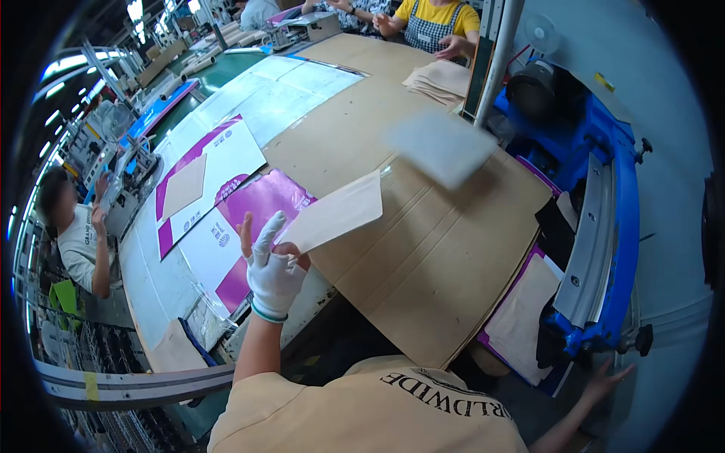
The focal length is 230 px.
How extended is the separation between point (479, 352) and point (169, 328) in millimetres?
767

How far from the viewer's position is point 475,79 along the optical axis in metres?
0.434

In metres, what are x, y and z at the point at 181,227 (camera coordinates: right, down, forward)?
(-0.566, -0.009, 0.551)

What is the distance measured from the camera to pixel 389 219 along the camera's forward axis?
476mm

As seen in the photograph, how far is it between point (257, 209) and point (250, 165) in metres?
0.152

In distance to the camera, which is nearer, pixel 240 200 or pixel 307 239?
pixel 307 239

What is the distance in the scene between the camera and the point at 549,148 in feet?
1.592

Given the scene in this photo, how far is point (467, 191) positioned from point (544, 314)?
33.1 cm

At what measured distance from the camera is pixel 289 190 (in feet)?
1.776

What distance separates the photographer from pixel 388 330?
0.404 meters

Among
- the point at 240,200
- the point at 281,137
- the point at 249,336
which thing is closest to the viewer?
the point at 249,336

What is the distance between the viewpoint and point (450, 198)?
49.3 cm

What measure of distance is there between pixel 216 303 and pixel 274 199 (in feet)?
0.989

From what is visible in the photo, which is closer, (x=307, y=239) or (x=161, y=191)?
(x=307, y=239)

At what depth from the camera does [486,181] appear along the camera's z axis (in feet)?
1.659

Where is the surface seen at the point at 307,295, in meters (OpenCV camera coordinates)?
(-0.118, 0.132, 0.451)

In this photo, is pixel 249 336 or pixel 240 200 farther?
pixel 240 200

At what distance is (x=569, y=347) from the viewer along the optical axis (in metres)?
0.188

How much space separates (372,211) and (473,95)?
466 millimetres

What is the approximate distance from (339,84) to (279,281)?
73.3cm

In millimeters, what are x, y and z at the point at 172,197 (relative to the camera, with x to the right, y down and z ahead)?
(-676, -114, 602)

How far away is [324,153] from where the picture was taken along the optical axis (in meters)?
0.577

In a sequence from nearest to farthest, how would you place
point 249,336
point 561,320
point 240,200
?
point 561,320 < point 249,336 < point 240,200
